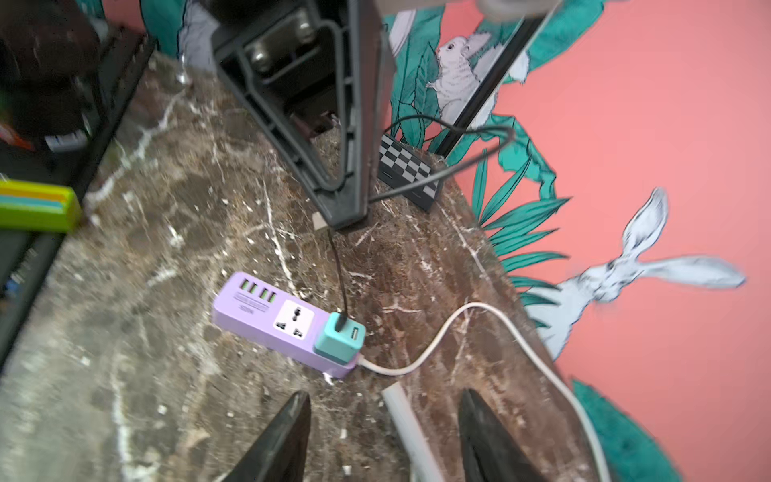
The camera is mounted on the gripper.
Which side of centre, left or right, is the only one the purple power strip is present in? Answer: Left.
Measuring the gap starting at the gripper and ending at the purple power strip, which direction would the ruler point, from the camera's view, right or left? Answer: Left.
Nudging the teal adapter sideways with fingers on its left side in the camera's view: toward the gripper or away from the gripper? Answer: Toward the gripper.
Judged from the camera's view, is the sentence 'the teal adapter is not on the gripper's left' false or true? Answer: False.
